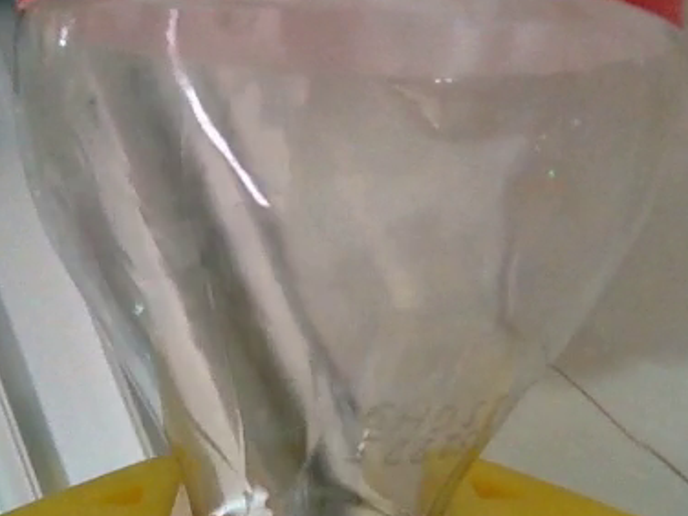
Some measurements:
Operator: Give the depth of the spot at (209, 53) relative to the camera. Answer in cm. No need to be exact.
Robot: 7 cm.
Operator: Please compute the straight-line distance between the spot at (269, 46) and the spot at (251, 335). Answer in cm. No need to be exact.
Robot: 3 cm.
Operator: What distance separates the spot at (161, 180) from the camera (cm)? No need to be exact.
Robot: 7 cm.
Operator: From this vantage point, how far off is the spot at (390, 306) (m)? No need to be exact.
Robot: 0.07 m.
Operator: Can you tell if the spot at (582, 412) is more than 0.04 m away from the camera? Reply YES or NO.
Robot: YES.
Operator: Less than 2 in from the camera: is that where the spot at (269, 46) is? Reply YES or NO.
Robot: NO.
